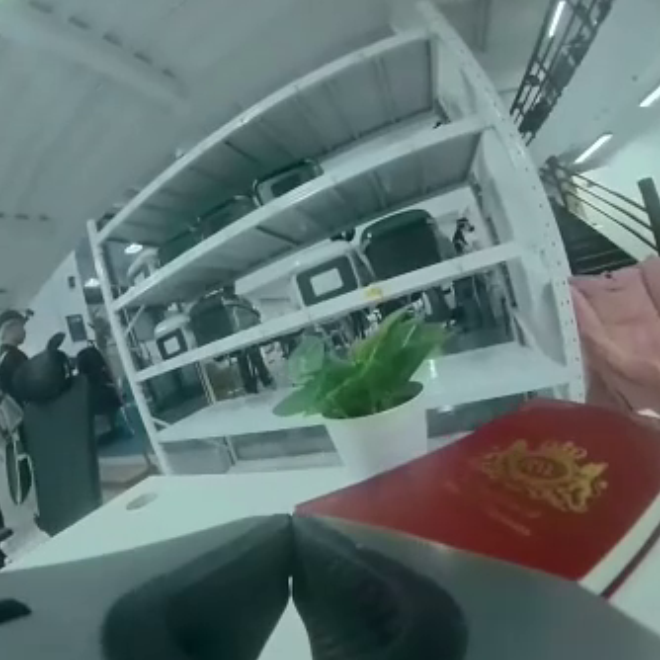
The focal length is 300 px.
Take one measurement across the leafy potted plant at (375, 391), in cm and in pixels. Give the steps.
Physical size: about 12.7 cm
Edge pixels: (294, 379), (419, 399)
Apparent size = sqrt((419 - 294)^2 + (399 - 379)^2) = 127 px
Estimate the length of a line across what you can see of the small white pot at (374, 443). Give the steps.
Physical size: about 8.6 cm
Edge pixels: (339, 451), (425, 421)
Apparent size = sqrt((425 - 339)^2 + (451 - 421)^2) = 91 px
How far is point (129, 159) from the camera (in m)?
1.964
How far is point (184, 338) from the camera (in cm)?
152.3
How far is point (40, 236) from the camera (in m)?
2.370
